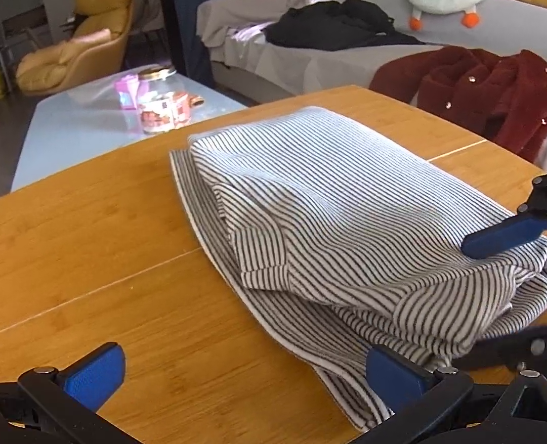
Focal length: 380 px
**Question:** Compute the depth of the shirt near (324, 225) in camera coordinates. (Unit: centimetres) Digits only.
**Answer:** 23.9

**Question:** Compute the depth of pixel (9, 165) in camera coordinates. (Unit: centimetres) Digits only.
**Answer:** 195.9

**Question:** Compute the depth of pixel (42, 105) in camera coordinates. (Unit: centimetres) Digits only.
**Answer:** 133.5

**Question:** Compute the depth of pixel (460, 210) in camera coordinates. (Unit: centimetres) Digits only.
**Answer:** 25.3

**Question:** Compute the depth of pixel (74, 213) in camera coordinates. (Unit: centimetres) Digits only.
**Answer:** 34.7

**Question:** Compute the depth of pixel (104, 311) in camera coordinates. (Unit: centimetres) Digits only.
**Answer:** 23.6

**Question:** How far is the shirt near (324, 225) from pixel (42, 105) in centimetres? Digits only.
**Answer:** 156.4

**Question:** What's the range from the camera to pixel (130, 206) in centimetres? Digits only.
**Answer:** 34.6

